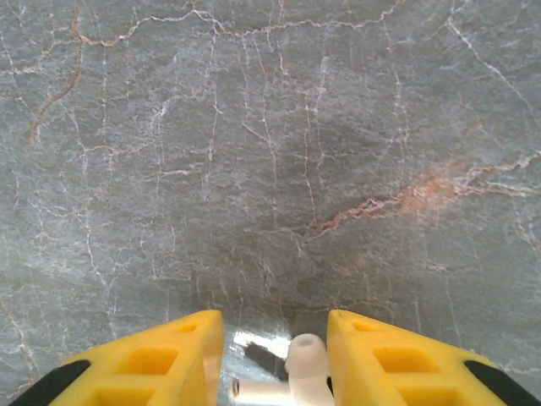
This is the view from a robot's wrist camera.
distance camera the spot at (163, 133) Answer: 10.1 cm
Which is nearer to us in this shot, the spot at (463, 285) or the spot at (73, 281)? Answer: The spot at (463, 285)
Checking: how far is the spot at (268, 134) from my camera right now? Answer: 9.6 cm
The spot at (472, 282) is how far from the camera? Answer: 9.2 cm
